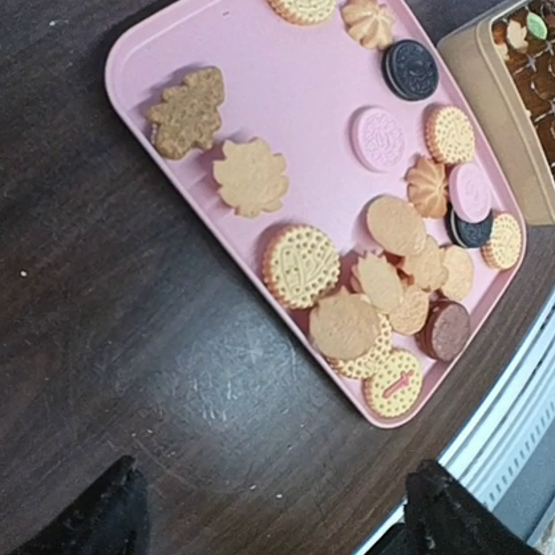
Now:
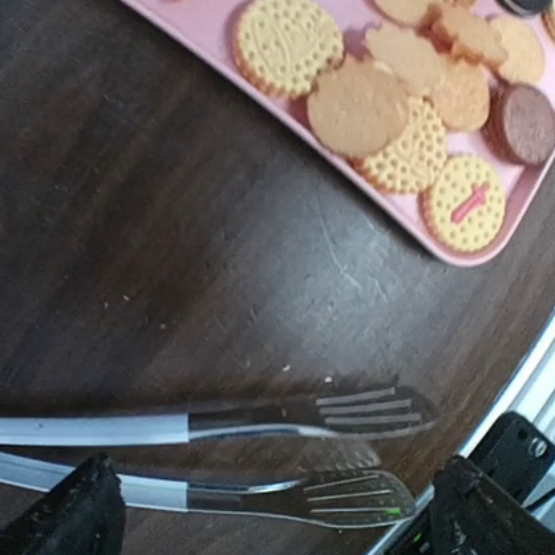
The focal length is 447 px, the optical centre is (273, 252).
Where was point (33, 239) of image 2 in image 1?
[83, 378]
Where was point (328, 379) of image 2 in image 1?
[279, 495]
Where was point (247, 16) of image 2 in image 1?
[279, 246]
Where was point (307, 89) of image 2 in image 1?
[310, 305]
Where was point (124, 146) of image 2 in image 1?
[168, 321]
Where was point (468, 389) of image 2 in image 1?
[372, 506]
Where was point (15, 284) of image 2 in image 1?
[61, 410]
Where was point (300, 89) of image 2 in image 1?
[306, 305]
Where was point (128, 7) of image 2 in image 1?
[188, 203]
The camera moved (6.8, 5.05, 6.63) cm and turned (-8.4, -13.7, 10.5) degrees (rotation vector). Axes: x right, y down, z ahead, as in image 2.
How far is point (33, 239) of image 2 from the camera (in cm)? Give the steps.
Same point in image 1: (83, 378)
Lens distortion: too large to triangulate
Depth by eye ≈ 17.3 cm
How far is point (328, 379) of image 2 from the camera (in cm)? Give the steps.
Same point in image 1: (279, 495)
Lens distortion: too large to triangulate
Depth by eye ≈ 20.8 cm
